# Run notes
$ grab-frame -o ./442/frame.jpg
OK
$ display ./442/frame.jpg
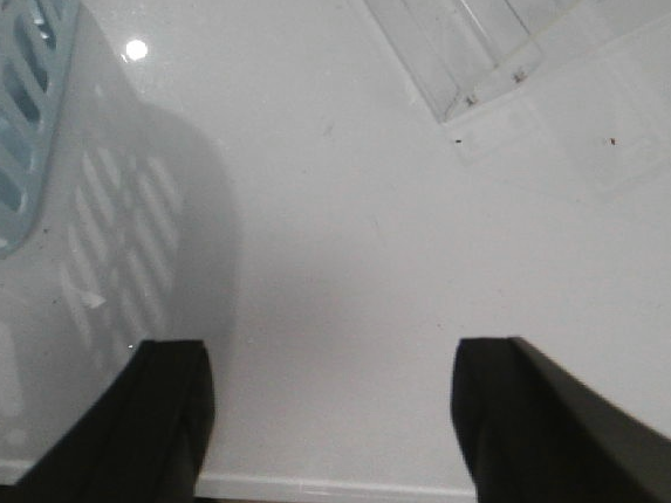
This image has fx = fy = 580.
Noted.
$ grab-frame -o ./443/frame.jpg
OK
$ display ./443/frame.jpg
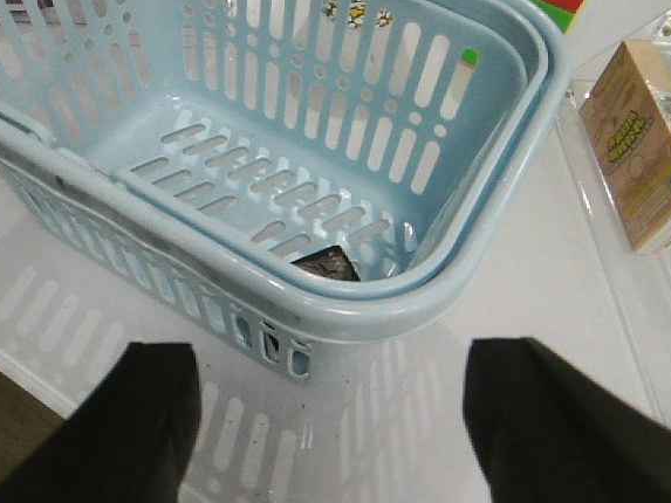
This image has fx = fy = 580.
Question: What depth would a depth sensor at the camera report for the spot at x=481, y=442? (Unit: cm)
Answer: 10.4 cm

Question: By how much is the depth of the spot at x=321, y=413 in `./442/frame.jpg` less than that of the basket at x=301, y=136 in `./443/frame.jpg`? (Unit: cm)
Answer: 17.3 cm

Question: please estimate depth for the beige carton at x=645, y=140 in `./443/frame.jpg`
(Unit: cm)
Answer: 44.2 cm

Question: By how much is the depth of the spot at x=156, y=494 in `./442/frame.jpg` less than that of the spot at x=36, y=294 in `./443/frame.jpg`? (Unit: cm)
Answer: 31.5 cm

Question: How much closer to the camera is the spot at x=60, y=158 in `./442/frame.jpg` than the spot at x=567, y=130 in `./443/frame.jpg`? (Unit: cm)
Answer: 23.6 cm

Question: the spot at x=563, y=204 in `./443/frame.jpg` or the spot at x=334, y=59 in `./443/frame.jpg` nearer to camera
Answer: The spot at x=334, y=59 in `./443/frame.jpg`

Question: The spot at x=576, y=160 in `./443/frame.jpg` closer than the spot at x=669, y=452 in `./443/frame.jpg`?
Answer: Nope

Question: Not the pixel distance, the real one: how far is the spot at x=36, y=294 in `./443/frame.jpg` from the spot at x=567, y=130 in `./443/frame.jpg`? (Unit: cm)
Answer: 45.7 cm

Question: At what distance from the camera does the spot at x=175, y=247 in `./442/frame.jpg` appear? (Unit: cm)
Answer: 28.9 cm

